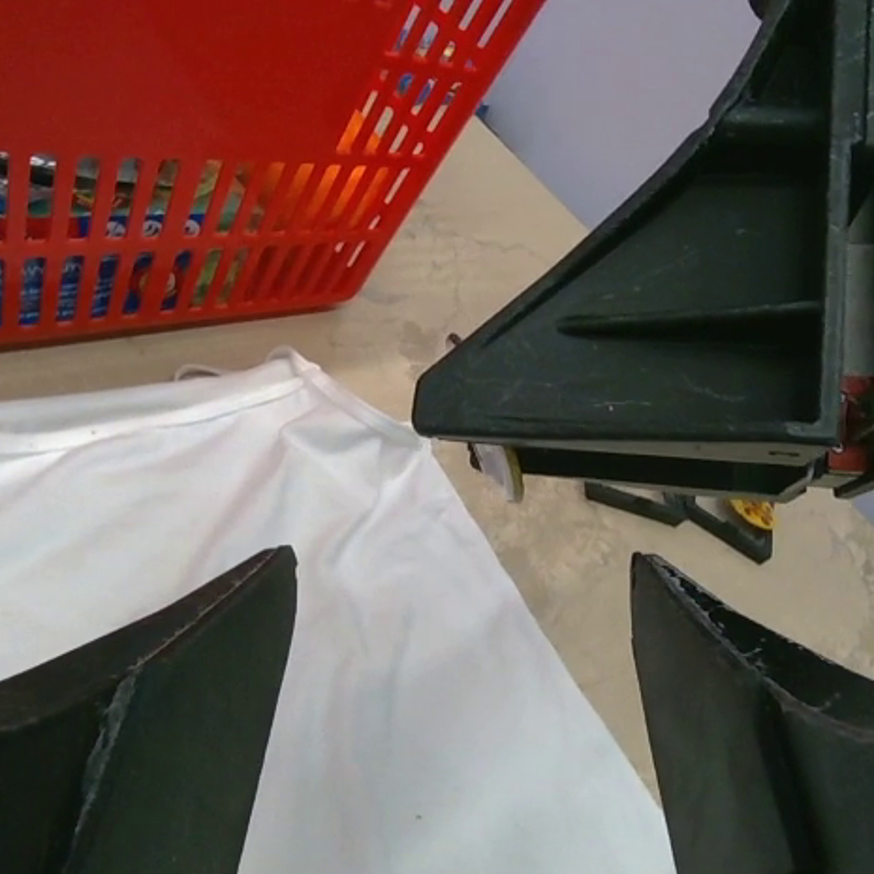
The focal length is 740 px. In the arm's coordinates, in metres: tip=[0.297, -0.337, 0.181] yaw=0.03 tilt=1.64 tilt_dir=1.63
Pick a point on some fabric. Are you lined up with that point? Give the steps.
Fabric: at (442, 765)
Spot straight below the gripper: (277, 837)
Offset right in the picture ≈ 0.060 m
Offset up in the picture ≈ 0.035 m
Picture right, in the arm's axes = (cos(yaw), sin(yaw)) = (cos(0.03), sin(0.03)) = (1.000, 0.030)
Picture up, in the arm's axes = (-sin(yaw), cos(yaw)) = (-0.030, 1.000)
Move = offset right × picture right + offset up × picture up = 0.060 × (1.000, 0.030) + 0.035 × (-0.030, 1.000) = (0.059, 0.037) m
New position = tip + move = (0.297, -0.337) + (0.059, 0.037) = (0.356, -0.300) m
Distance to move = √(0.059² + 0.037²) = 0.070 m
Lined up (within 0.02 m)? 0.070 ≥ 0.02, so no
